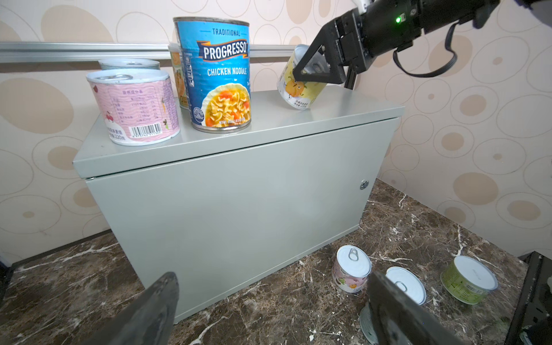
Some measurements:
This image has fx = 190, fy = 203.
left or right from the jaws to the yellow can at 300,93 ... Right
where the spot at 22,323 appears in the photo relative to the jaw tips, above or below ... Below
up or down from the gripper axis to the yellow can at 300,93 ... Up
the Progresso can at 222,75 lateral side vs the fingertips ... Left
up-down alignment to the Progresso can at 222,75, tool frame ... Up: 3.2 in
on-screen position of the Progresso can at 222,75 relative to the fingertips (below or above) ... Above
